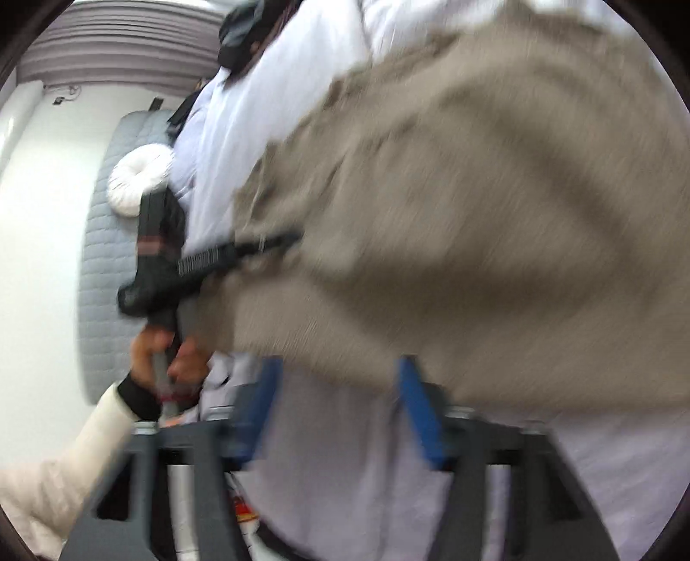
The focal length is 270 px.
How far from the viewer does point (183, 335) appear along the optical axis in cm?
18.2

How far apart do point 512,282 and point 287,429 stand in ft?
0.715

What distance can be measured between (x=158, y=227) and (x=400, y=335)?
0.599ft

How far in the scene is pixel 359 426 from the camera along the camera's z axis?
0.164m

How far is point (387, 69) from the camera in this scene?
0.505 feet

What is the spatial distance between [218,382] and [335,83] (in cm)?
41.9

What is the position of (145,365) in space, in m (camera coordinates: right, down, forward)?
(-0.159, 0.059, 0.168)

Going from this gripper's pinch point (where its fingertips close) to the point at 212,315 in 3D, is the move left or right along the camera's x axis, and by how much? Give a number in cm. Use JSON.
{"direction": "left", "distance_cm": 10.2}

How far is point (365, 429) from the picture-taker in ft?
0.524

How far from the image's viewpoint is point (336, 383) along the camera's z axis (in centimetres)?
18.1

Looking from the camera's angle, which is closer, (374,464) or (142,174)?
(374,464)

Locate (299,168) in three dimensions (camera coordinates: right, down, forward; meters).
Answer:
(-0.037, -0.113, 0.220)

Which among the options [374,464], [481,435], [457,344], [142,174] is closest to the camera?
[481,435]

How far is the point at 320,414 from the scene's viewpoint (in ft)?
0.626

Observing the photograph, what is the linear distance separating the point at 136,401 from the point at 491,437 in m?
0.251

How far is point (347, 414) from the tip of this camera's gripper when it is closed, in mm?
65

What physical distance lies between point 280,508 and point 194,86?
7.602 feet

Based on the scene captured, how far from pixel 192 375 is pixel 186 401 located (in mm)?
25

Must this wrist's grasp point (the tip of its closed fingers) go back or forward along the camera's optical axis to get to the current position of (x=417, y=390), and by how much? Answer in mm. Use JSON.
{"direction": "back", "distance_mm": 38}

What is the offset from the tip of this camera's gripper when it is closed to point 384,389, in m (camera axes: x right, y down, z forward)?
(0.025, 0.021, 0.021)

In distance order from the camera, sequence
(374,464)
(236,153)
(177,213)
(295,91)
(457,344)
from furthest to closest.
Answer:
(236,153) > (295,91) > (177,213) > (374,464) > (457,344)

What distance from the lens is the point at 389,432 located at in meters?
0.147

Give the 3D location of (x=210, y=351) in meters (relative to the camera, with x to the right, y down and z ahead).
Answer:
(-0.105, 0.047, 0.193)

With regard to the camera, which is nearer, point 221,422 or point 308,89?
point 221,422

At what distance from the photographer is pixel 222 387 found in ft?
1.153

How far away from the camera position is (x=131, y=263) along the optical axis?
2.965 feet

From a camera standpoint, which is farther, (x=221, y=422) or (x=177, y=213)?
(x=177, y=213)
